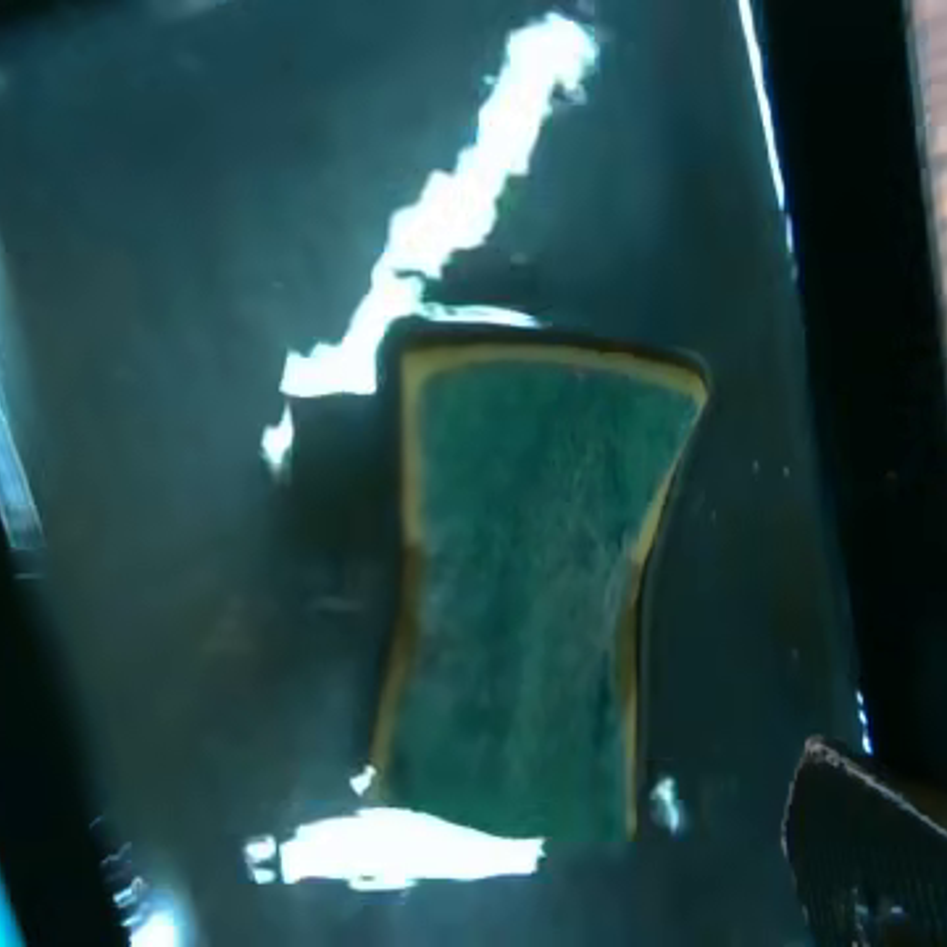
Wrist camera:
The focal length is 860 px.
With respect to the fingers, the green sponge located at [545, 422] is located on the right.
Projected onto the approach axis, the distance from the fingertips to the black tray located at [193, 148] comes to 11.3 cm.
With respect to the fingers, the black tray is located on the left.
The axial distance from the jaws to the green sponge is 8.2 cm.
